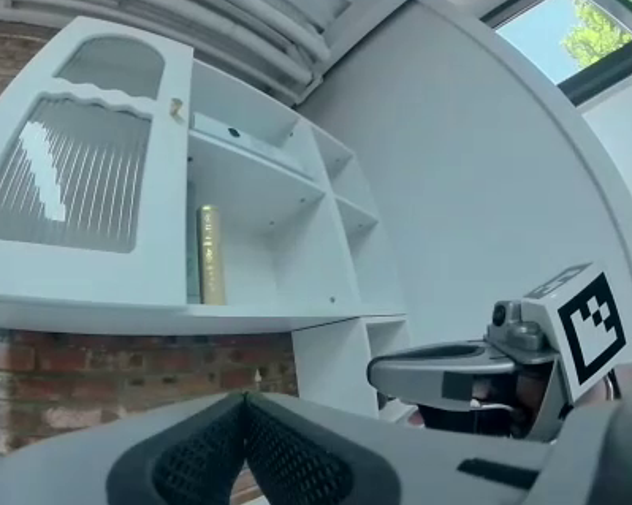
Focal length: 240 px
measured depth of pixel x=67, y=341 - 308 millimetres
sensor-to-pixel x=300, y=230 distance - 705 millimetres
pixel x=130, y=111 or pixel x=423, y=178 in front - Pixel x=130, y=111
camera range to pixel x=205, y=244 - 413 millimetres
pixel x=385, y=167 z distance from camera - 1147 millimetres
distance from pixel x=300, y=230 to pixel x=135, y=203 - 496 millimetres
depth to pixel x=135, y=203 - 242 millimetres
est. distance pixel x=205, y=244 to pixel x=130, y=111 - 270 millimetres
